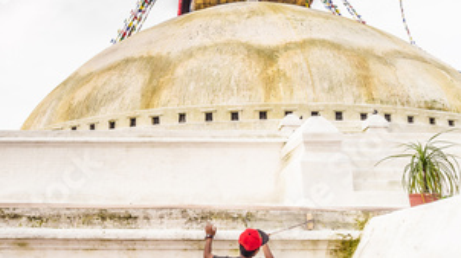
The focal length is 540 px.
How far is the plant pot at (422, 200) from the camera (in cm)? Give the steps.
Endpoints: (408, 201), (439, 196)
Actual span: about 24.6 cm
Span in pixels = sqrt((439 - 408)^2 + (201 - 196)^2) = 31 px
Distance from the camera = focal length * actual span / span in pixels = 540 * 24.6 / 31 = 428.5 cm
